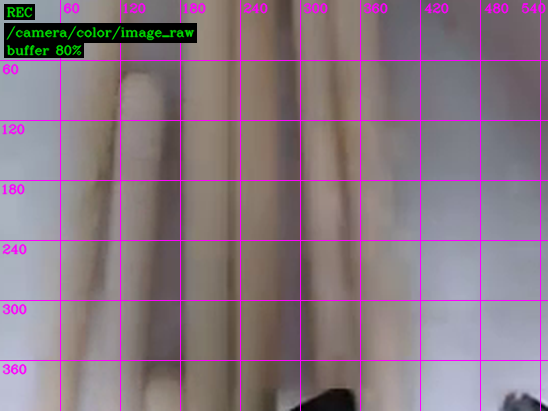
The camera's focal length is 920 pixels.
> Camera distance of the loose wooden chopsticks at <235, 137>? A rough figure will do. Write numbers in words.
five inches
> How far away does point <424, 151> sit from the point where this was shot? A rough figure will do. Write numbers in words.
six inches
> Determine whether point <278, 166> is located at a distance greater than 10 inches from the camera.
no
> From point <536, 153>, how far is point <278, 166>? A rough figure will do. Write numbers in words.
two inches
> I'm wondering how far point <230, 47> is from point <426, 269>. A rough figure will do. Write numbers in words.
two inches
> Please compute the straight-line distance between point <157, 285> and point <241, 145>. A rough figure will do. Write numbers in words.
one inch
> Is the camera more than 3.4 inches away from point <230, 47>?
yes
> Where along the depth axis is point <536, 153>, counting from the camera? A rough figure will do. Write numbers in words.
six inches
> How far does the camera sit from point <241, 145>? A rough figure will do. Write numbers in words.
five inches
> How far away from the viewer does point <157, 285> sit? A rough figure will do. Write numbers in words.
six inches
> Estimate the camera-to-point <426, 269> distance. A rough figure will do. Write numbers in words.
six inches
